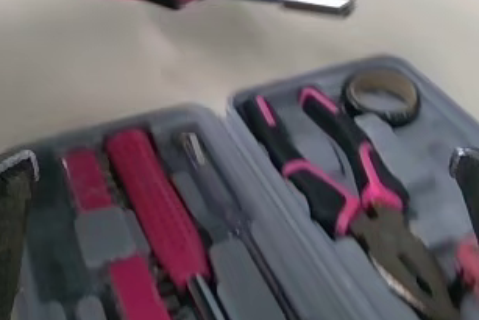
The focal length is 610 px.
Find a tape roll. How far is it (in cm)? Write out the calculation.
Position in the image: (381, 81)
Opposite edges: (345, 83), (419, 107)
Span in the image = √((419 - 345)² + (107 - 83)²) = 78 px
Physical span ≈ 4.2 cm
Distance = focal length · physical span / span in the image = 610 · 4.2 / 78 = 32.8 cm
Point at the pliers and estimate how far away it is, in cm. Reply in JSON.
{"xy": [367, 214], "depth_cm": 27.8}
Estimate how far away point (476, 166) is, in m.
0.095
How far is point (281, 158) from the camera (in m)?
0.303
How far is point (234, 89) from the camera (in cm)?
37.3
